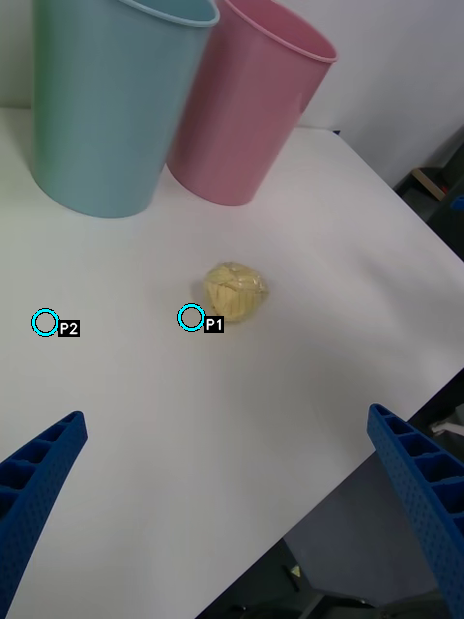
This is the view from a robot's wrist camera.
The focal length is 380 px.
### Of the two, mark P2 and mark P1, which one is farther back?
mark P1

